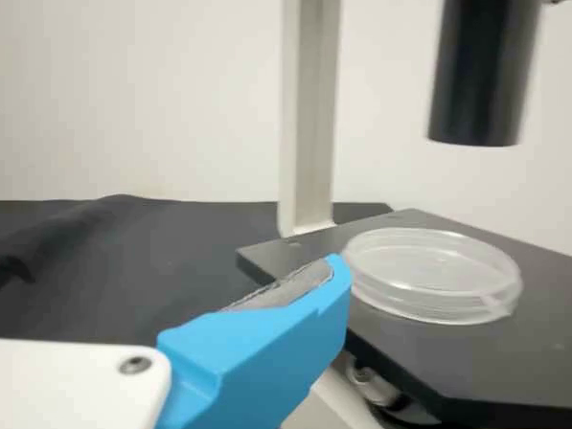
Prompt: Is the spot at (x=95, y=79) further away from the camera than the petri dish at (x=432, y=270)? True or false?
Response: true

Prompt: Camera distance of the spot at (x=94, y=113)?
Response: 103.5 centimeters

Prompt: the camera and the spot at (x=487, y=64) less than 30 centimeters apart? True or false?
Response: true

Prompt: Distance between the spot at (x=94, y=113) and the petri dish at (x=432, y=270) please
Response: 100.5 centimeters

